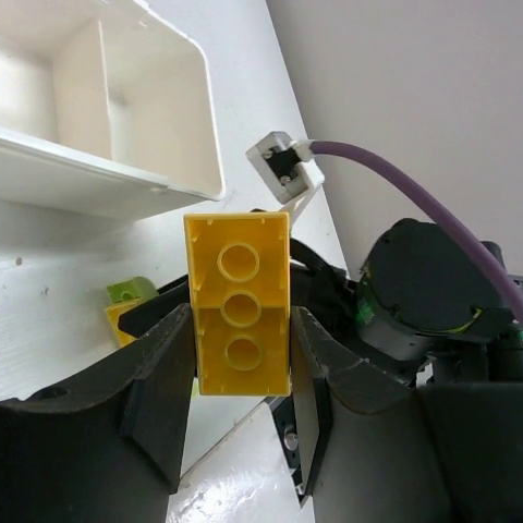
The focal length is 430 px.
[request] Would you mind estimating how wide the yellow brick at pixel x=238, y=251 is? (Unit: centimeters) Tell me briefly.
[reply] The yellow brick at pixel x=238, y=251 is approximately 3.2 cm in width.
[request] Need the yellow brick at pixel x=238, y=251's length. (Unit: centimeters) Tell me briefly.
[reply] Judging from the image, the yellow brick at pixel x=238, y=251 is about 6.2 cm long.
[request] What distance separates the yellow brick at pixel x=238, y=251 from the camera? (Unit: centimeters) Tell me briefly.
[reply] The z-distance from the camera to the yellow brick at pixel x=238, y=251 is 13.7 cm.
